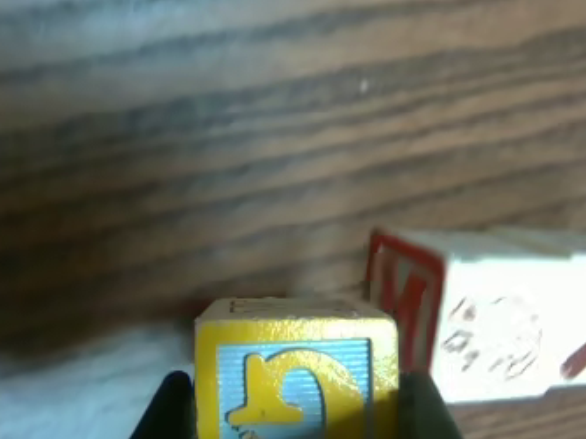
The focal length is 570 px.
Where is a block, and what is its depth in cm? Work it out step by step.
Pixel: (295, 353)
Edge pixels: (197, 409), (395, 409)
Apparent size = 395 − 197 = 198 px
True size ≈ 2.7 cm
Distance = focal length × true size ÷ apparent size = 570 × 2.7 ÷ 198 = 7.8 cm
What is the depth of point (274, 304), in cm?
9.7
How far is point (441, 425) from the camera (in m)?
0.07
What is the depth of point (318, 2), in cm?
11.9
